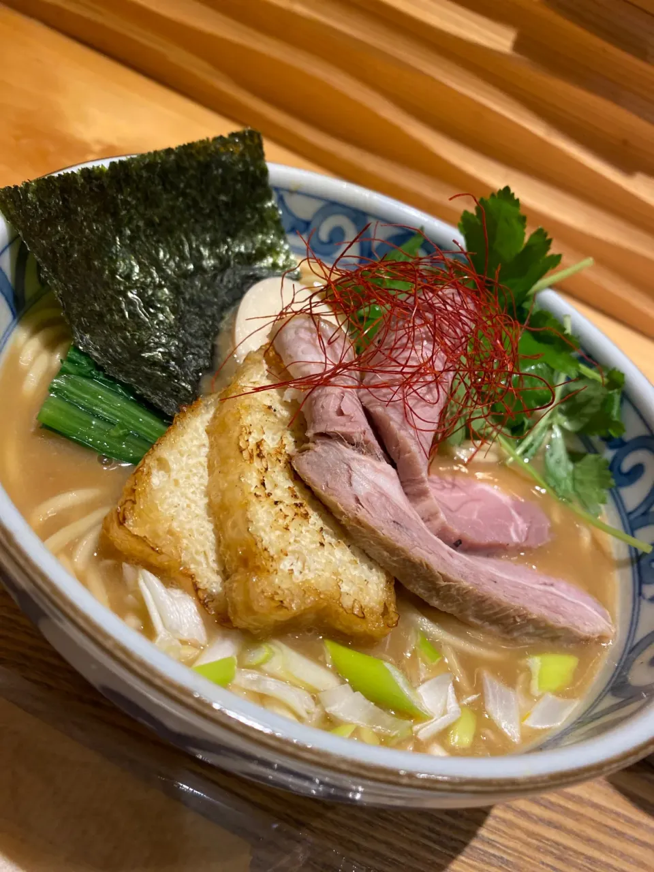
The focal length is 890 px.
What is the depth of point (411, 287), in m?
0.27
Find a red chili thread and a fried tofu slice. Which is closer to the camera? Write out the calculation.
Red chili thread: at (422, 324), depth ~ 25.7 cm
Fried tofu slice: at (283, 523), depth ~ 20.4 cm
Compare the depths: 20.4 < 25.7
Answer: fried tofu slice
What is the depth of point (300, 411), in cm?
23.2
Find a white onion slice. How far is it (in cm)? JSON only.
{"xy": [360, 710], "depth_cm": 19.8}
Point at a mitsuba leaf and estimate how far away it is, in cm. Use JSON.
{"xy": [507, 248], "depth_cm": 28.5}
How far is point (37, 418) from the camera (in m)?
0.23
